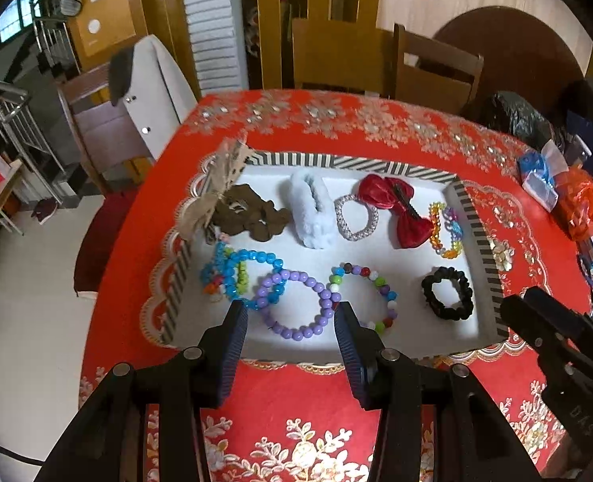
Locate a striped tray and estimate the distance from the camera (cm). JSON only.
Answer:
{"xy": [353, 162], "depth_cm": 28.7}

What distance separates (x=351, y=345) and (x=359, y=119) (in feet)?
1.395

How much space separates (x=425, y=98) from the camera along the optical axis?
0.712 meters

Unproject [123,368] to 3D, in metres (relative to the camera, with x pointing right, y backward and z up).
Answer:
(-0.060, -0.061, -0.044)

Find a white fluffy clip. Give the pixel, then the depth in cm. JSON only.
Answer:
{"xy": [313, 212], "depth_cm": 22.0}

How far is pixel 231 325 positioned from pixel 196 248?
16.2 centimetres

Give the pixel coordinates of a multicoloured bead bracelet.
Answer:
[389, 296]

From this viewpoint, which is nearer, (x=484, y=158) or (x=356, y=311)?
(x=356, y=311)

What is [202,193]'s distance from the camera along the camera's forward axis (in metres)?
0.242

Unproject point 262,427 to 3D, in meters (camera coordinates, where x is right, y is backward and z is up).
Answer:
(-0.027, -0.163, -0.157)

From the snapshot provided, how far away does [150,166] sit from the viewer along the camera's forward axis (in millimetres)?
1094

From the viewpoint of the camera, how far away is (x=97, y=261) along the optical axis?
1.900 feet

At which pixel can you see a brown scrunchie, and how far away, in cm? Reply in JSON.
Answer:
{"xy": [253, 216], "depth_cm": 24.7}

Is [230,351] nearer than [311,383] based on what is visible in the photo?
Yes

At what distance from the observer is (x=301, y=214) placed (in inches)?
9.00

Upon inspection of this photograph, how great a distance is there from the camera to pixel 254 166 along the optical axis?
29.7 centimetres

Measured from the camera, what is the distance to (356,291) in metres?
0.231

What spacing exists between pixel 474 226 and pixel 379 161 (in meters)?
0.146

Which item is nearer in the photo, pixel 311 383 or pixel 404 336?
pixel 311 383

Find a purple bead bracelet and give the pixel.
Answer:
[327, 294]

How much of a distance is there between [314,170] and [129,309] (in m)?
0.272

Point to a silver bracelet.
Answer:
[339,216]

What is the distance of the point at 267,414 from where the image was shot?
170 millimetres
